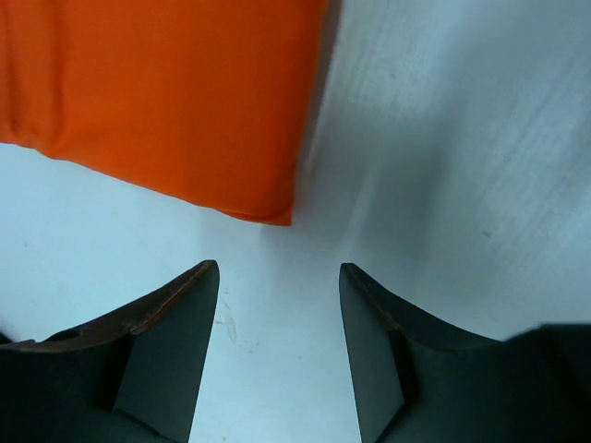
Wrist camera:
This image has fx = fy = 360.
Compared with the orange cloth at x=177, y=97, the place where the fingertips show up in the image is lower.
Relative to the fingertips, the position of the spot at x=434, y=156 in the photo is higher.
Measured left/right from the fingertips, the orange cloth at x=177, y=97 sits 4.4 centimetres left.
